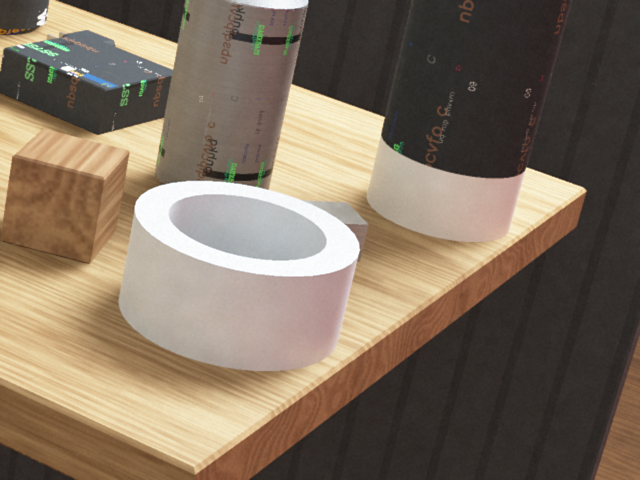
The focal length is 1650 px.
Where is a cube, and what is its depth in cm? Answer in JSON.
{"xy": [64, 195], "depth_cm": 80.2}
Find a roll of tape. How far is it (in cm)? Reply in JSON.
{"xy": [234, 291], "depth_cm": 72.8}
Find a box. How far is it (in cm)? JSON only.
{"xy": [86, 82], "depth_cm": 98.2}
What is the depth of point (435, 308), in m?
0.87
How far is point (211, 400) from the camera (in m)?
0.71
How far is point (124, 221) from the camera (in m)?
0.87
